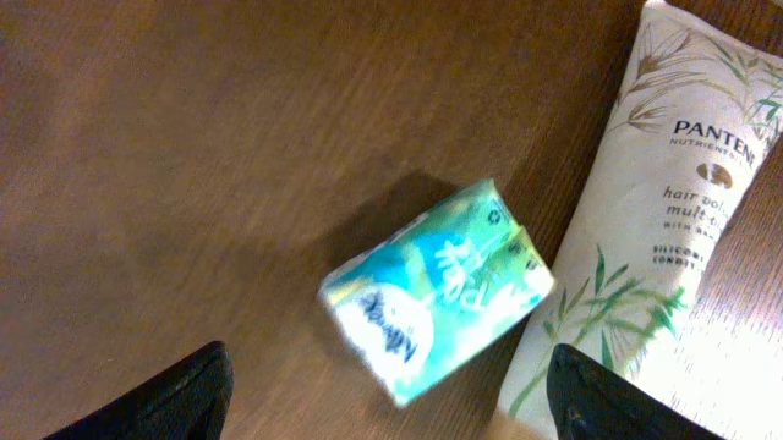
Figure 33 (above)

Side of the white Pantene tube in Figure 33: right.
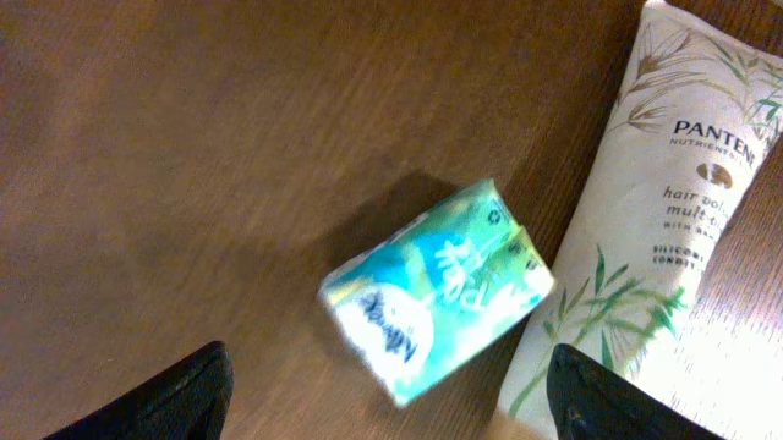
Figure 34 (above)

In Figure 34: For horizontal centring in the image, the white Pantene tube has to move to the left.
